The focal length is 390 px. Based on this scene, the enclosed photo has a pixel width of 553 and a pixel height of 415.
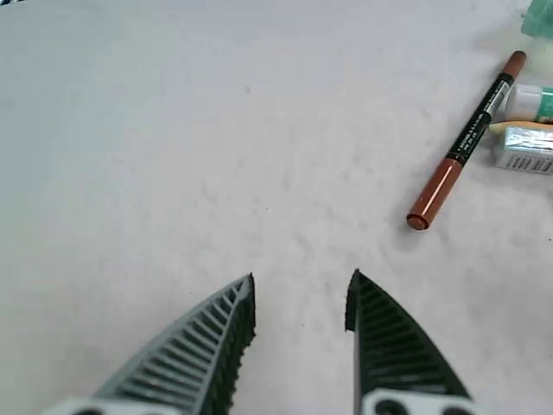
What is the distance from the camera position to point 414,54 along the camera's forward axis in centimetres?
26.2

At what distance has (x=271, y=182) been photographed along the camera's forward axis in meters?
0.225

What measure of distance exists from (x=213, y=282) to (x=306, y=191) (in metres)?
0.070

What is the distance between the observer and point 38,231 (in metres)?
0.233

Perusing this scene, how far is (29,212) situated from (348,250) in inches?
7.67

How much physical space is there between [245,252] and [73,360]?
97 millimetres

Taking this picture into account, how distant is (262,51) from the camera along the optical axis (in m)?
0.290

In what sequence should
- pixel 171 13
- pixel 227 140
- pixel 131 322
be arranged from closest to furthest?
pixel 131 322 → pixel 227 140 → pixel 171 13

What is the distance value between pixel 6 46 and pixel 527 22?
1.333 ft

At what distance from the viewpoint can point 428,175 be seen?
0.211 metres

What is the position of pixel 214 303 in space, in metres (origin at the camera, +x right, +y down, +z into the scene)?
(-0.018, 0.027, 0.109)

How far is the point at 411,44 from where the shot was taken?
0.268m

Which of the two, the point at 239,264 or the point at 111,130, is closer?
the point at 239,264

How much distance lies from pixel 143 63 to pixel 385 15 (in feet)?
0.614

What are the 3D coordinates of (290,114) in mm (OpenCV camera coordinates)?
(8, -60, 251)

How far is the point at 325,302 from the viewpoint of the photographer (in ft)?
0.601

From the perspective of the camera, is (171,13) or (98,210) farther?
(171,13)

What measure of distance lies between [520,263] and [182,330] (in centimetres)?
15.7

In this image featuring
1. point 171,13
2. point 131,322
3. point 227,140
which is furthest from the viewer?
point 171,13

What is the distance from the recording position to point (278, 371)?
0.170m

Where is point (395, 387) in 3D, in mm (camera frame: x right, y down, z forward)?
(24, 37, 82)

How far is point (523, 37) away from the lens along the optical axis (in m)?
0.253

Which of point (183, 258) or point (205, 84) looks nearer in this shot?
point (183, 258)
